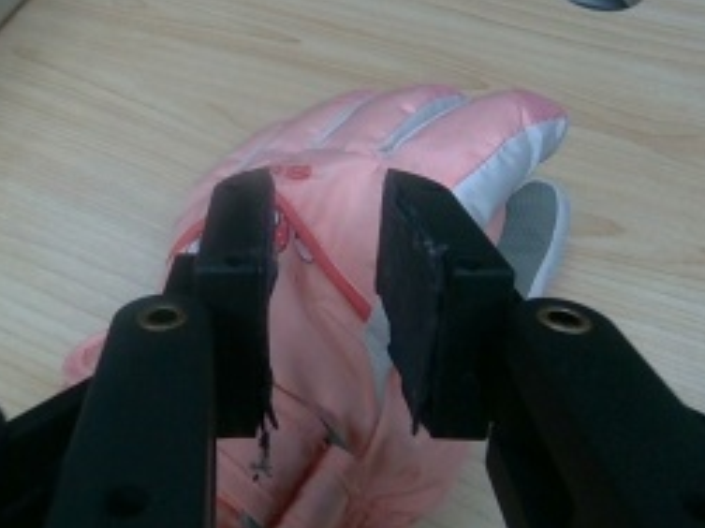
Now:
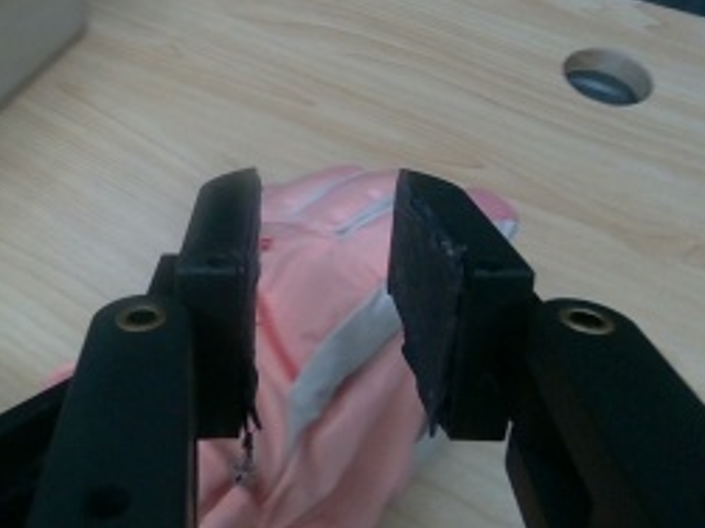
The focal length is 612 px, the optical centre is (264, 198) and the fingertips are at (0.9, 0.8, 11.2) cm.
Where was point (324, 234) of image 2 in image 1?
[367, 153]
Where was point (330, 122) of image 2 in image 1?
[318, 57]
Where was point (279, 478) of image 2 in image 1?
[374, 429]
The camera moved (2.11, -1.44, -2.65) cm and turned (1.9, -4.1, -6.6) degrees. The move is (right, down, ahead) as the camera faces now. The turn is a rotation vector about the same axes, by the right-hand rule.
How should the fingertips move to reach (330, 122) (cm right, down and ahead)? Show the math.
Same point in image 1: (318, 57)
Lens distortion: small
With the camera's turn undone = (318, 57) rotated by (-1.9, 4.1, 6.6) degrees = (377, 87)
Disparity in x = 377 - 330 = 47 px
Pixels from centre = 377 - 264 = 113 px
Depth = (focal length * move right - pixels from centre * move ahead) / disparity = (612 * 2.11 - 113 * (-2.65)) / 47 = (1291.32 - (-299.45)) / 47 = 1590.77 / 47 = 33.8 cm
Right of the camera = (x - centre x) * depth / focal length = (330 - 264) * 33.8 / 612 = 3.6 cm
Down from the camera = (y - centre y) * depth / focal length = (122 - 198) * 33.8 / 612 = -4.2 cm
From the fingertips = (right, down, depth) - fingertips = (3.6, -4.2, 33.8) - (0.9, 0.8, 11.2) = (2.7, -5.0, 22.6) cm
Between the fingers? no
